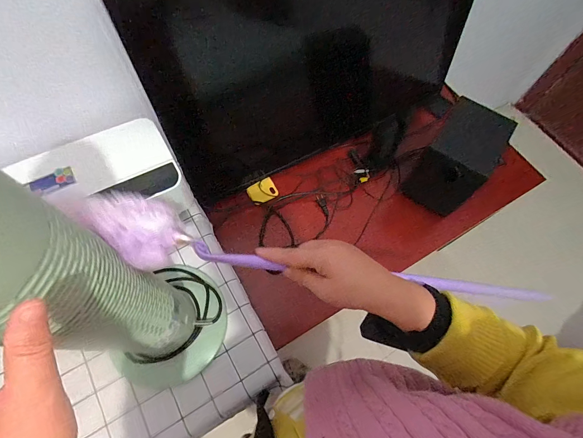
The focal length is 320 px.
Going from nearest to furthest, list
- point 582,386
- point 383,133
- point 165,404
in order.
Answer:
point 582,386
point 165,404
point 383,133

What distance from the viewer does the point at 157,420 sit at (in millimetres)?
570

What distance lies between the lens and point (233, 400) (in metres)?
0.590

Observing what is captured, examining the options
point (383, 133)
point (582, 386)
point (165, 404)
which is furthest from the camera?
point (383, 133)

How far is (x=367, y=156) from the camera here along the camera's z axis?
0.971 m

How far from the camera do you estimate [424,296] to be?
13.70 inches

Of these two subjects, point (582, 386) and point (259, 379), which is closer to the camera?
point (582, 386)

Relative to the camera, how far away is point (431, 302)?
34.6 cm

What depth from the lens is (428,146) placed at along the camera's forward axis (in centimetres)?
91.1

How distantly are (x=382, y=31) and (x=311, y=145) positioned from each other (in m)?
0.370

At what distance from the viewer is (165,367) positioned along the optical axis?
599 millimetres

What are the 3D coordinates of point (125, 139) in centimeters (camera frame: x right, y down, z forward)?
(-34.0, -16.2, 65.3)

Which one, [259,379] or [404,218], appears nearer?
[259,379]

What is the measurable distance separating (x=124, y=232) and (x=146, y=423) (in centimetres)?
42.6

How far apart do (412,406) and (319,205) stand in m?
0.675

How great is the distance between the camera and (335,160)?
0.986 m

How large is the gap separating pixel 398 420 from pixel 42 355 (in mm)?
262

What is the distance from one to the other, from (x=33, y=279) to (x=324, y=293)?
257mm

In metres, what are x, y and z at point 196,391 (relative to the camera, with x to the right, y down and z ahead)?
(-0.176, 0.319, 0.591)

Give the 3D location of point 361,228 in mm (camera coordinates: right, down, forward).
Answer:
(206, 27, 939)

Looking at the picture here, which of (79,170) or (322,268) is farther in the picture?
(79,170)

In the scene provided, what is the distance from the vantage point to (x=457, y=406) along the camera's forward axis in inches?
10.49

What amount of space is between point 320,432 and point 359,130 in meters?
0.818
